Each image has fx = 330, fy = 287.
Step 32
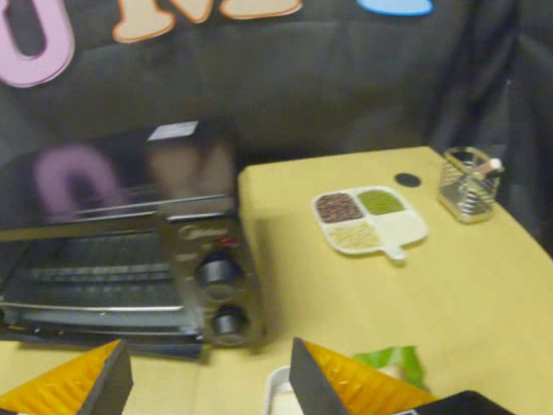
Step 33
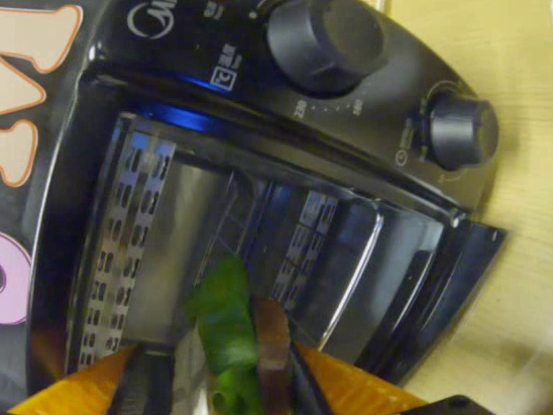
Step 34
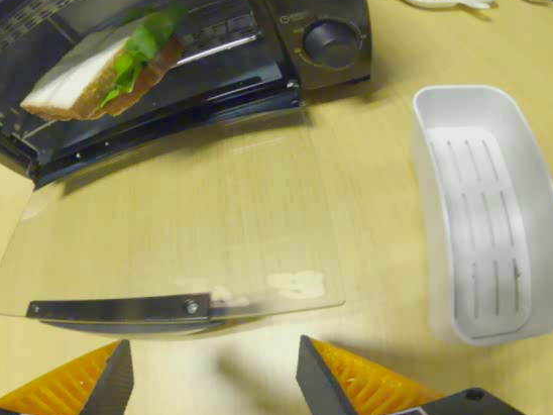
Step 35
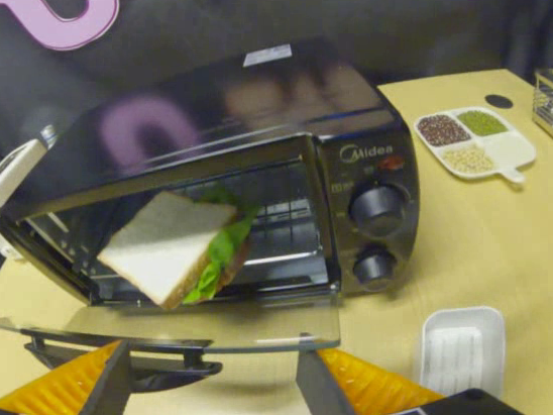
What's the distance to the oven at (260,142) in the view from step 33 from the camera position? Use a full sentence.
The scene depth at the oven at (260,142) in the view from step 33 is 10.3 centimeters.
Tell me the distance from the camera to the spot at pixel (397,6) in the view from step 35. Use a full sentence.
The camera's distance to the spot at pixel (397,6) in the view from step 35 comes out to 50.9 centimeters.
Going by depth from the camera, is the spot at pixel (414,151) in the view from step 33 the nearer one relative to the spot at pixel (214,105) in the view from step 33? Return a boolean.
False
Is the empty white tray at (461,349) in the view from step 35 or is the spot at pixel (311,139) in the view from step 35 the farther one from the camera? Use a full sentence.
As for the empty white tray at (461,349) in the view from step 35 and the spot at pixel (311,139) in the view from step 35, the farther away is the empty white tray at (461,349) in the view from step 35.
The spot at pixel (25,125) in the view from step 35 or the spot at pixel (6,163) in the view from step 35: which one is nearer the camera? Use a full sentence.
Of the two, the spot at pixel (25,125) in the view from step 35 and the spot at pixel (6,163) in the view from step 35, the one nearest the camera is the spot at pixel (6,163) in the view from step 35.
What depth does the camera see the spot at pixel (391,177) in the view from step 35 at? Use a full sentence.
The distance between the lens and the spot at pixel (391,177) in the view from step 35 is 19.3 centimeters.
